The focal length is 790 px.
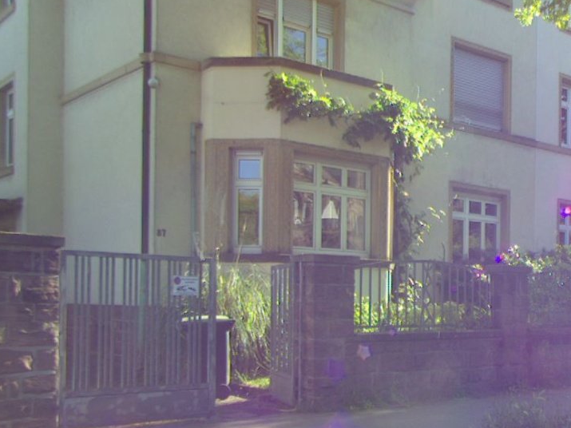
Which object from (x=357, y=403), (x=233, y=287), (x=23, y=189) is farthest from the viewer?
(x=23, y=189)

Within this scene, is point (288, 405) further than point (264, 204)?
No

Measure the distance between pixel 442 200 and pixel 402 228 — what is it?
4.86 ft

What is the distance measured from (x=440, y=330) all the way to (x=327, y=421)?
2.66 meters

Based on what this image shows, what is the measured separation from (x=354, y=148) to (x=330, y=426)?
740 centimetres

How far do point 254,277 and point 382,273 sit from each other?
2524mm

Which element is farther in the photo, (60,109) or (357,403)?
(60,109)

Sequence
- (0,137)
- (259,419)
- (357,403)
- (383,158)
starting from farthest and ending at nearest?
(0,137) > (383,158) > (357,403) > (259,419)

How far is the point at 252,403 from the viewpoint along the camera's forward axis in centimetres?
969

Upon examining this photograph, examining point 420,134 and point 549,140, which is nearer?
point 420,134

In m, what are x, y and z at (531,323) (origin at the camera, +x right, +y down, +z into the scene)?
(3.78, 1.60, 11.74)

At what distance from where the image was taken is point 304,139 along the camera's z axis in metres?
14.0

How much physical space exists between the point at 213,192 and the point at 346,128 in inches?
102

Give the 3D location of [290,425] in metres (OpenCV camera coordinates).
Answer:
(0.05, 2.09, 8.12)

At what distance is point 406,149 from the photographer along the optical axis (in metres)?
15.3

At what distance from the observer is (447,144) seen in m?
17.7

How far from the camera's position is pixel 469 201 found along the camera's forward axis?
18183 millimetres

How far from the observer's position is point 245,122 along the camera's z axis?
13.9m

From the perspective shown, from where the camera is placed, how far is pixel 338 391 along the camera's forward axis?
9.34m

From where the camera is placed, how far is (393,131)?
1473cm

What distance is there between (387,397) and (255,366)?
2878mm

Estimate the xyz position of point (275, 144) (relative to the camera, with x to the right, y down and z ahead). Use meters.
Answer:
(-0.12, -1.11, 13.72)

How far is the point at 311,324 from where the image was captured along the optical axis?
932 cm
